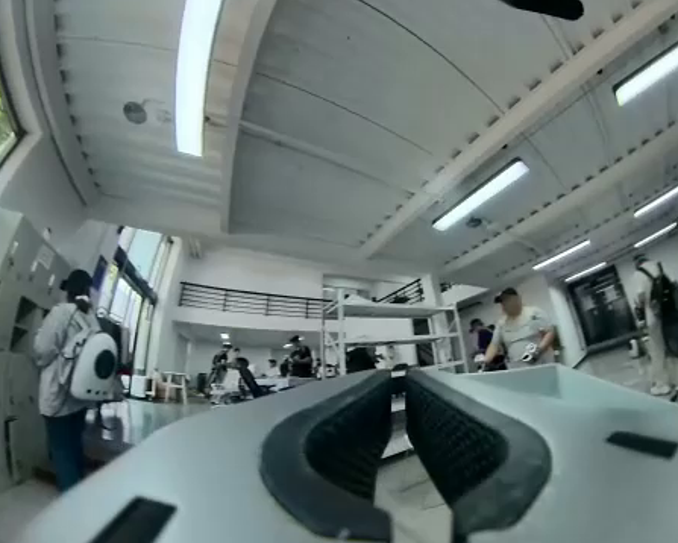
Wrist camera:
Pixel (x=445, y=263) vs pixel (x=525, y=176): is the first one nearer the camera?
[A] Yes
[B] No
B
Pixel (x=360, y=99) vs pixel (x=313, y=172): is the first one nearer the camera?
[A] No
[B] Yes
B
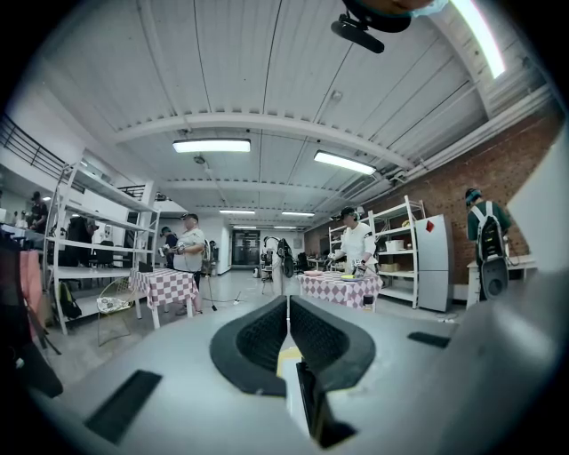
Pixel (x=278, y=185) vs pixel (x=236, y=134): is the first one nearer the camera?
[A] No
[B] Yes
A
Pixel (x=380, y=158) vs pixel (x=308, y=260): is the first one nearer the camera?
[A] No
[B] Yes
B
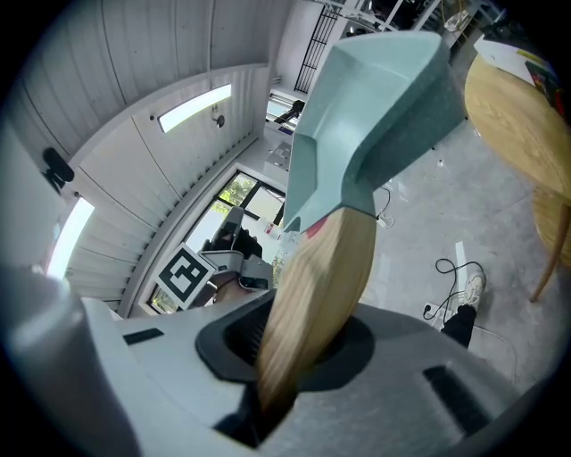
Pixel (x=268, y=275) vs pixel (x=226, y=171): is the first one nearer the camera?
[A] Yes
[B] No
A
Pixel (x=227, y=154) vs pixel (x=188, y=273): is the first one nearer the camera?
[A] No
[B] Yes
A
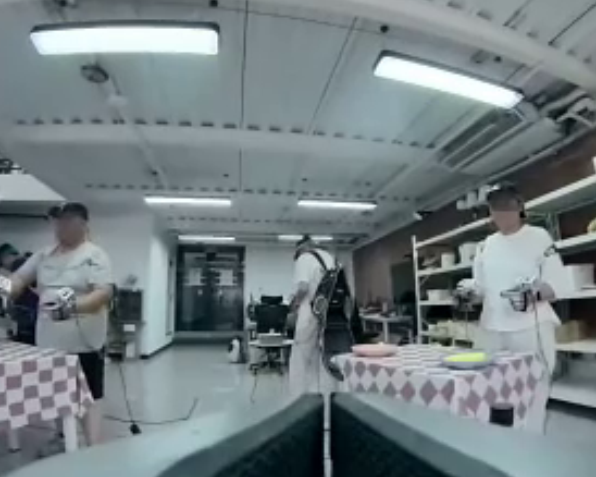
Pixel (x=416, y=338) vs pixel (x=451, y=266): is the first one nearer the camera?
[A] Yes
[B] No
B
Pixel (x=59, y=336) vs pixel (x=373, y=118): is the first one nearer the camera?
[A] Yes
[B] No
A
